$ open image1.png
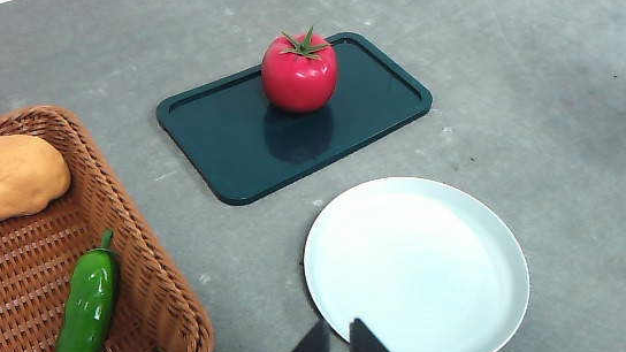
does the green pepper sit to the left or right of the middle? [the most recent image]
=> left
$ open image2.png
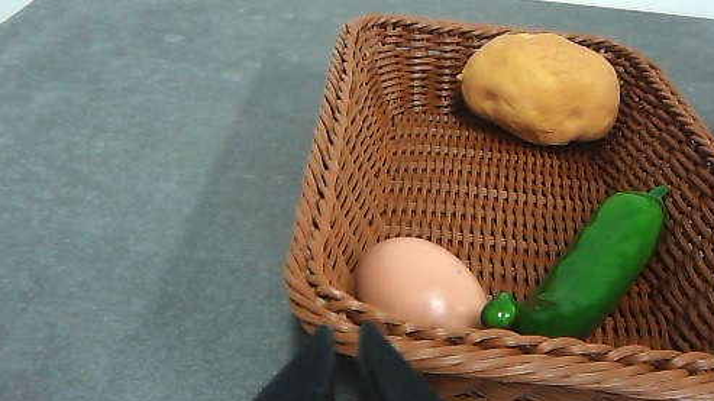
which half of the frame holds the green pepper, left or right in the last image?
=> right
